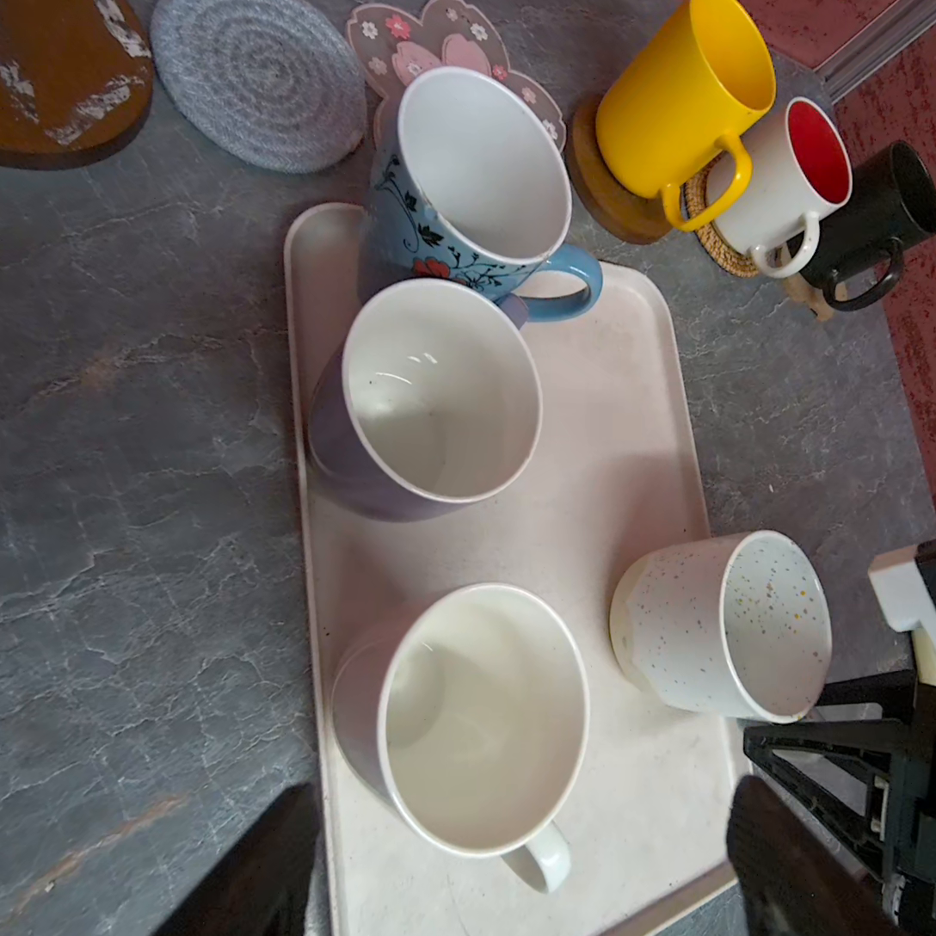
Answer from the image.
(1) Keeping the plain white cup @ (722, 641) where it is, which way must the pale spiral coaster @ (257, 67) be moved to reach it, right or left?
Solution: right
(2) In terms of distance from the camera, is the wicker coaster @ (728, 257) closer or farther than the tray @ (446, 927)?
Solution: farther
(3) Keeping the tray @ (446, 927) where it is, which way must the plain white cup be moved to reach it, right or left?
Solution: left
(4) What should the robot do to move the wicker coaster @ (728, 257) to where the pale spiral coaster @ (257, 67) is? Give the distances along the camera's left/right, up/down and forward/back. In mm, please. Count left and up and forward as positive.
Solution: (+315, +23, -196)
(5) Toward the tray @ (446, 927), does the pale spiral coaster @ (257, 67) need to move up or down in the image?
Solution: down
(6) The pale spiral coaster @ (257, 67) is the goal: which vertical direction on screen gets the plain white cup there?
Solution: up
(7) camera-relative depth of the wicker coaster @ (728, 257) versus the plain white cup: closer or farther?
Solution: farther
